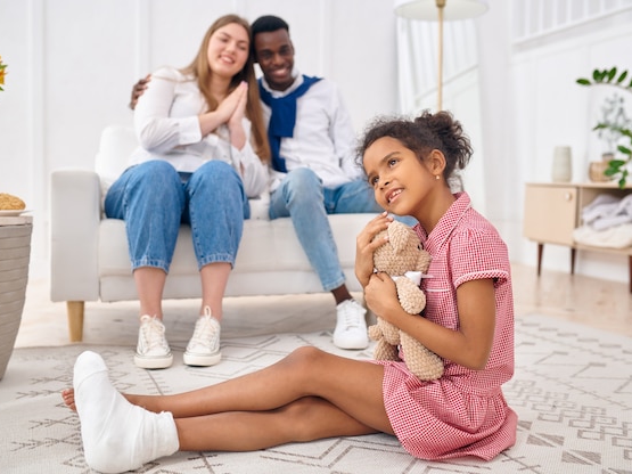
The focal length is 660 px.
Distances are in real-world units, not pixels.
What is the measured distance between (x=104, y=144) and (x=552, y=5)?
3072 mm

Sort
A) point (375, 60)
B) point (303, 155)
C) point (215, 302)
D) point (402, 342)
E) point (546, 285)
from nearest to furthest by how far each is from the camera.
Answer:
point (402, 342), point (215, 302), point (303, 155), point (546, 285), point (375, 60)

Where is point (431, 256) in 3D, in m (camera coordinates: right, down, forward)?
(0.20, 0.03, 1.13)

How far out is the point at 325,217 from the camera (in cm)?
209

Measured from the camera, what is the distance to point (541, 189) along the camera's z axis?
3.80 meters

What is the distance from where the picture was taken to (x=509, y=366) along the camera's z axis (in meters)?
1.12

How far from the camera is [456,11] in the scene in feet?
11.3

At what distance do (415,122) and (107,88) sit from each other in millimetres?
2824

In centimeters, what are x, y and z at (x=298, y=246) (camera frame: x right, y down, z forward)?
(-6, 3, 214)

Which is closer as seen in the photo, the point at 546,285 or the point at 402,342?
the point at 402,342

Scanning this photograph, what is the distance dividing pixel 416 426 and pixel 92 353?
0.55 metres

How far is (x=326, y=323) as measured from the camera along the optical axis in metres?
2.38

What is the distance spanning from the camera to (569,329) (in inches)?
90.1

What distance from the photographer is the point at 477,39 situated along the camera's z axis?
446 cm

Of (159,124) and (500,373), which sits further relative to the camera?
(159,124)

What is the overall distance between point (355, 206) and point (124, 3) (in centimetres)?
211

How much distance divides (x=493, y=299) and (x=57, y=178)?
1.41 meters

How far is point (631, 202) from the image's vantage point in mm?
3279

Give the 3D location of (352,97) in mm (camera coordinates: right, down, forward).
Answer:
(233, -893, 4225)

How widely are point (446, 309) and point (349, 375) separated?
0.65ft

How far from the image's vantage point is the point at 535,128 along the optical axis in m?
4.30

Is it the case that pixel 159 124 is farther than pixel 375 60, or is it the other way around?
pixel 375 60

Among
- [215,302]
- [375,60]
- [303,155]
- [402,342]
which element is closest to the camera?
[402,342]
